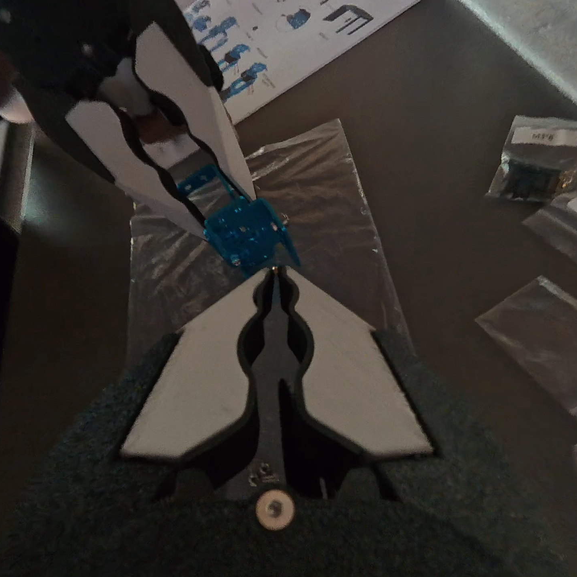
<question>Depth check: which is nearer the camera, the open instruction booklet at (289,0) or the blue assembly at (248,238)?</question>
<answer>the blue assembly</answer>
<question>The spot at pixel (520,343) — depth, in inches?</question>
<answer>6.0 in</answer>
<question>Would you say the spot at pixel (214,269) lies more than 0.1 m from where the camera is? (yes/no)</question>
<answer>yes</answer>
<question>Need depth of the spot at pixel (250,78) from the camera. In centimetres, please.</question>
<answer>29.5 cm</answer>
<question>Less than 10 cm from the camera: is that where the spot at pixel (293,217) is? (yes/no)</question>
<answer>no</answer>
